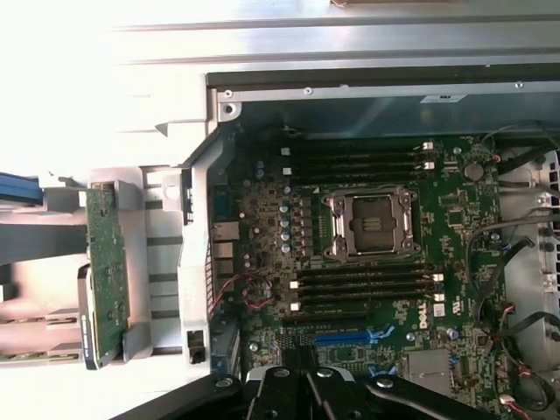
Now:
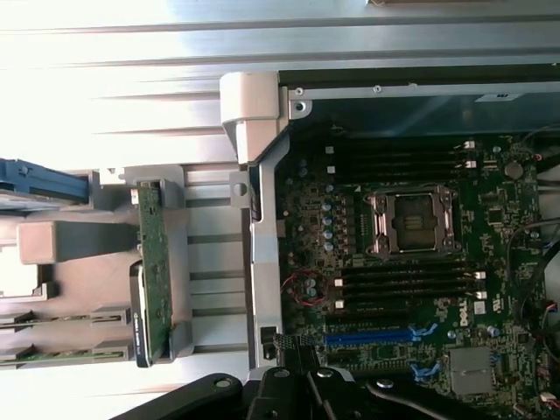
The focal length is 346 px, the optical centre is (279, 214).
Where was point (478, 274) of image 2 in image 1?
[436, 276]
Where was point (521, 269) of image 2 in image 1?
[481, 271]
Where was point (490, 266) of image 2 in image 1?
[450, 268]
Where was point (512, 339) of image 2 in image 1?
[472, 342]
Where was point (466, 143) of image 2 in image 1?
[425, 144]
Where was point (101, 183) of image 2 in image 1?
[41, 186]
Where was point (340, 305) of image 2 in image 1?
[296, 308]
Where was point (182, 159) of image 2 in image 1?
[142, 161]
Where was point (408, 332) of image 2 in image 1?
[366, 334]
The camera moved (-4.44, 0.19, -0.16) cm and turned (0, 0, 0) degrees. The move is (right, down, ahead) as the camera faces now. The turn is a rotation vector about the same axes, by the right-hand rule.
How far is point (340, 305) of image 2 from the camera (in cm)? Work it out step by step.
Same point in image 1: (296, 308)
Lens distortion: small
Corrected for the turn = (296, 308) rotated by (0, 0, 0) degrees = (296, 308)
Disparity in x = 296 - 340 = -44 px
Pixels from centre = 296 - 279 = 17 px
Depth = (focal length * move right - pixels from centre * move ahead) / disparity = (346 * (-4.44) - 17 * (-0.16)) / (-44) = (-1536.24 - (-2.72)) / (-44) = -1533.52 / (-44) = 34.9 cm
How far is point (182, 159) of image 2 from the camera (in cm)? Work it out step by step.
Same point in image 1: (142, 161)
Lens distortion: small
Corrected for the turn = (142, 161) rotated by (0, 0, 0) degrees = (142, 161)
Disparity in x = 142 - 182 = -40 px
Pixels from centre = 142 - 279 = -137 px
Depth = (focal length * move right - pixels from centre * move ahead) / disparity = (346 * (-4.44) - (-137) * (-0.16)) / (-40) = (-1536.24 - 21.92) / (-40) = -1558.16 / (-40) = 39.0 cm
